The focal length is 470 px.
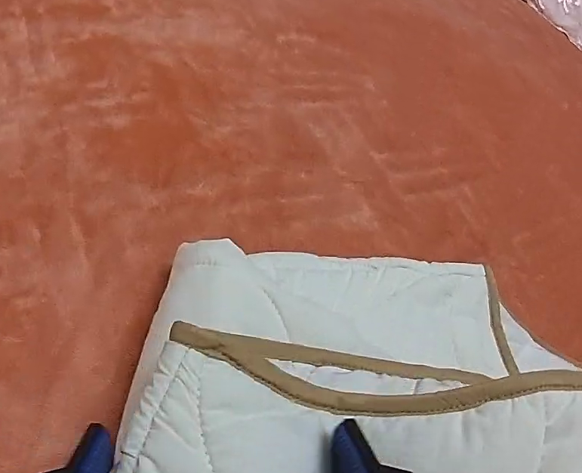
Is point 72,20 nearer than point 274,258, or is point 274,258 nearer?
point 274,258

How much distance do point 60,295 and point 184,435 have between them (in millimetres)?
91

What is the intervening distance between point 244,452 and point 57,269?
11.6 cm

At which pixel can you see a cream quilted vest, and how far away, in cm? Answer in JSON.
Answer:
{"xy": [474, 459], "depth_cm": 16.5}

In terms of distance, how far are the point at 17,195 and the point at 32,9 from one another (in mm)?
185

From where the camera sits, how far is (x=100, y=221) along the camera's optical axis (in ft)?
0.671

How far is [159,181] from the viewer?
23.1cm

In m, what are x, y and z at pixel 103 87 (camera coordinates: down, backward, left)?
(-0.094, -0.256, 0.109)

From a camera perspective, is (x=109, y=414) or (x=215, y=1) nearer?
(x=109, y=414)

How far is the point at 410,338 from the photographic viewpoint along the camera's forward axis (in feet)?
0.672

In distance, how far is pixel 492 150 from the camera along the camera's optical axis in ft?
1.299

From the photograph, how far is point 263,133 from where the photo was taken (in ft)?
0.927

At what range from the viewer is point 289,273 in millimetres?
201

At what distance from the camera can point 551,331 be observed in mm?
295

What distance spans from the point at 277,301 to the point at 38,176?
0.134 m

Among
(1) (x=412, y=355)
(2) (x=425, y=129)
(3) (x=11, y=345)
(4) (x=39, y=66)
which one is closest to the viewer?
(3) (x=11, y=345)

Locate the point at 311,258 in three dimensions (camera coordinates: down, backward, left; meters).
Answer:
(0.010, -0.215, -0.009)

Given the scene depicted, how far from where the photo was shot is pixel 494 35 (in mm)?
643

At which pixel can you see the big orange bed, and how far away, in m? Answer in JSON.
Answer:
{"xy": [143, 118], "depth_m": 0.253}
